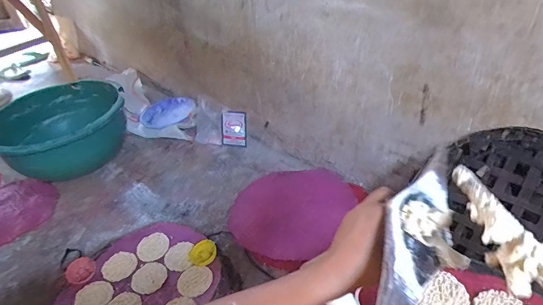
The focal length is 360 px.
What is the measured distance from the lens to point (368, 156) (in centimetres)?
97.4

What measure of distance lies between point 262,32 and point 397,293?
35.73 inches

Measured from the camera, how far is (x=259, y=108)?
1.220 meters

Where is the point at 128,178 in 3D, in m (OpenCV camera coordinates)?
(-0.470, 0.087, 1.183)

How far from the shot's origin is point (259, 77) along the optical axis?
115.3 cm

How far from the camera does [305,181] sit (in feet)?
3.577

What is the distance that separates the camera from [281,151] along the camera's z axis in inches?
48.15

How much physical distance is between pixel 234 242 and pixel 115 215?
0.394m

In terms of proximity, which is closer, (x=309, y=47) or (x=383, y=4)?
(x=383, y=4)

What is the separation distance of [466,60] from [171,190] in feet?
2.863

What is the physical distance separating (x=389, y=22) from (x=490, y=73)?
22.2cm

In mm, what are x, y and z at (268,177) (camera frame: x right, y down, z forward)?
(-10, 79, 1148)

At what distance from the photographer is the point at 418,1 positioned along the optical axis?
70.0 centimetres

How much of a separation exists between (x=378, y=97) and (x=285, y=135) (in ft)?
1.298

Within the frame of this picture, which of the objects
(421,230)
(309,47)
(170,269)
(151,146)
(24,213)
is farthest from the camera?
(151,146)

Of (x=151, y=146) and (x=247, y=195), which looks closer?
(x=247, y=195)

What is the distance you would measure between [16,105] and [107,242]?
665 mm

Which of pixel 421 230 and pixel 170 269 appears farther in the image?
pixel 170 269

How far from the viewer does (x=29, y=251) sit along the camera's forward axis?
944mm

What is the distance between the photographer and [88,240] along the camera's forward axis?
38.68 inches

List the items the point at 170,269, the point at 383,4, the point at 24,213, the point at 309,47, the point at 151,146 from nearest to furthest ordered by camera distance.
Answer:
the point at 383,4
the point at 170,269
the point at 309,47
the point at 24,213
the point at 151,146

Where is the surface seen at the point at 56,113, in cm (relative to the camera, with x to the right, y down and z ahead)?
(-82.7, -14.9, 137.8)

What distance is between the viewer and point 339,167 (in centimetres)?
107.5
